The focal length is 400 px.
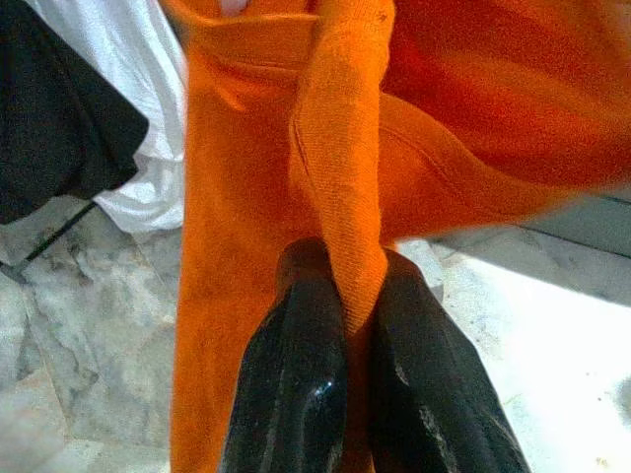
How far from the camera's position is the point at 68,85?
1.849 feet

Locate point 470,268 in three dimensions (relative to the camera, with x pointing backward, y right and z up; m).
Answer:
(-0.956, 0.365, -0.078)

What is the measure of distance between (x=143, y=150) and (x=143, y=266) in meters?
0.394

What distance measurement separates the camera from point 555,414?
2.493ft

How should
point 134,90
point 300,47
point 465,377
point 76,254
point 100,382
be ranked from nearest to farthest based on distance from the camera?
point 465,377, point 300,47, point 134,90, point 100,382, point 76,254

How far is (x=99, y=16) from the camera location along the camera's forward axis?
0.609 metres

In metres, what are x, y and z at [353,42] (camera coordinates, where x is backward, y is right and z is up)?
(-0.076, 0.007, 0.037)

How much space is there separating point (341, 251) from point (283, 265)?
13 mm

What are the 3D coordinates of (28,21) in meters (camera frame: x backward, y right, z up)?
(-0.509, -0.370, 0.274)

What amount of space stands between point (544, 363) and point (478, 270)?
0.239m

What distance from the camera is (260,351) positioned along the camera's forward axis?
6.1 cm

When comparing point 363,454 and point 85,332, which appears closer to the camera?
point 363,454

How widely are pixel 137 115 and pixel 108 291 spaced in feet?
1.748

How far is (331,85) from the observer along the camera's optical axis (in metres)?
0.075

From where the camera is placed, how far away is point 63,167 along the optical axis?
2.001 feet

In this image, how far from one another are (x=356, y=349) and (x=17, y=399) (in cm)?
106.5

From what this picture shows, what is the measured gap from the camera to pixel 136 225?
96.3 cm

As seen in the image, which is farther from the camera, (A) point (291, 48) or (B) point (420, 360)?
(A) point (291, 48)

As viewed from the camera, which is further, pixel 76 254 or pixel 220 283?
pixel 76 254

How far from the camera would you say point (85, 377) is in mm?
861

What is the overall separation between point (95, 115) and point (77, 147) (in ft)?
0.183

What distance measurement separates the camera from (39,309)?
975 mm

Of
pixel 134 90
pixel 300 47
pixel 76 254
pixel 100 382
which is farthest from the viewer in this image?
pixel 76 254
